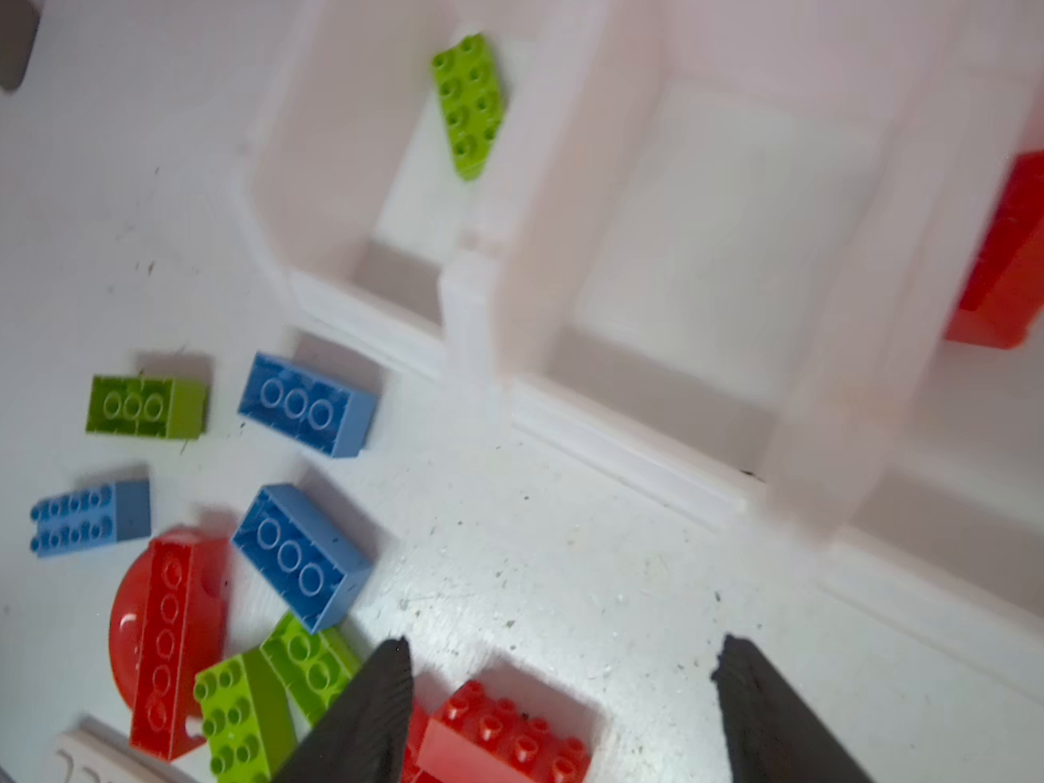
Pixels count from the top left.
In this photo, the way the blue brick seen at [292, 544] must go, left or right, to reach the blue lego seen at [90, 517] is left.
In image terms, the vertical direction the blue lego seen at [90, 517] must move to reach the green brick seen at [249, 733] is down.
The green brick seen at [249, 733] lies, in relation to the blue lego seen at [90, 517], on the right side of it in the image.
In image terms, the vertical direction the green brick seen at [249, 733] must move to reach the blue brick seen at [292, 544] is up.
